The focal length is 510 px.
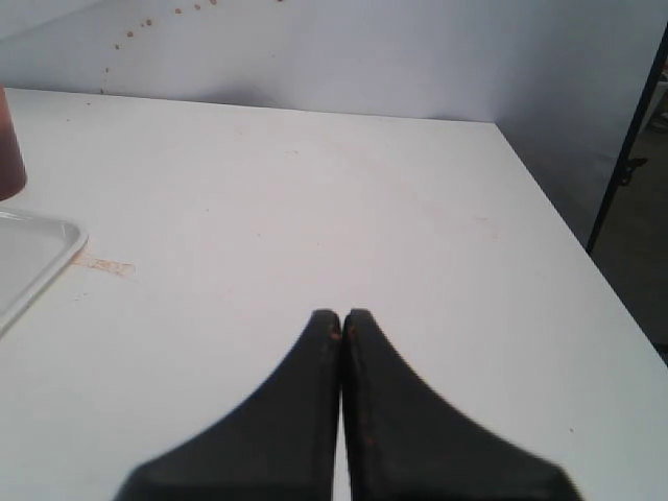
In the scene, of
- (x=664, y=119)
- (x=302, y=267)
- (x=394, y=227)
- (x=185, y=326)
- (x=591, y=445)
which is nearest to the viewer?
(x=591, y=445)

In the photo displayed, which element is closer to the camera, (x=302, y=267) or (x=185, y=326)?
(x=185, y=326)

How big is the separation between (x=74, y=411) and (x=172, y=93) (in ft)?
1.56

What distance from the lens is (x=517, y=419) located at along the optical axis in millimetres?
320

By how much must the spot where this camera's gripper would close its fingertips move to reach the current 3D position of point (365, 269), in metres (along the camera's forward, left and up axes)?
(0.306, -0.026, 0.001)

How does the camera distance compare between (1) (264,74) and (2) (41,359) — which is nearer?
(2) (41,359)

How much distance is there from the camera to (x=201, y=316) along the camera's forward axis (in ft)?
1.20

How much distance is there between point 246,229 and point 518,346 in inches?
9.50

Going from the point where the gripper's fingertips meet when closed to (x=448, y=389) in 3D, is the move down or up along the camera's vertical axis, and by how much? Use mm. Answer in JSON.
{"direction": "down", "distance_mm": 69}

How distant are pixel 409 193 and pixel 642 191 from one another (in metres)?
1.88

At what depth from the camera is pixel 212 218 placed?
0.47 meters

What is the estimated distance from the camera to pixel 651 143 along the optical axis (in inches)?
95.81

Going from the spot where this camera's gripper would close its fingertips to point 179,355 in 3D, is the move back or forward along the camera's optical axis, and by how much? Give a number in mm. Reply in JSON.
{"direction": "forward", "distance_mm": 215}

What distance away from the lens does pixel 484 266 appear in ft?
1.46

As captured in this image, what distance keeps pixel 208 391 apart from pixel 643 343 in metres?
0.32

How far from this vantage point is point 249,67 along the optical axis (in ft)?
2.16

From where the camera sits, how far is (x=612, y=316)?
1.340 ft

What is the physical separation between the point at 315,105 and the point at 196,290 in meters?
0.38

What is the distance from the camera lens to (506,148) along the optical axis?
65.3 cm

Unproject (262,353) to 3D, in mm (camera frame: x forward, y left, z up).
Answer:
(343, 47, -82)

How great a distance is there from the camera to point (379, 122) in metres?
0.68

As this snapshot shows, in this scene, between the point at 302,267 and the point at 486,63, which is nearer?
the point at 302,267

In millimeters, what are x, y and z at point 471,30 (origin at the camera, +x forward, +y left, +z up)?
(639, -170, 246)

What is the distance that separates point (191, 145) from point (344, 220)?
21.2 cm

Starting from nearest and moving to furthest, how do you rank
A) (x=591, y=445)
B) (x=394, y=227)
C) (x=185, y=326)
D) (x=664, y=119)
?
(x=591, y=445), (x=185, y=326), (x=394, y=227), (x=664, y=119)

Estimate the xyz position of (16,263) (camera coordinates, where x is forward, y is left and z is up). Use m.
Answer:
(0.391, 0.238, -0.025)

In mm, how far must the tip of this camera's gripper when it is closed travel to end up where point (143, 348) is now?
255
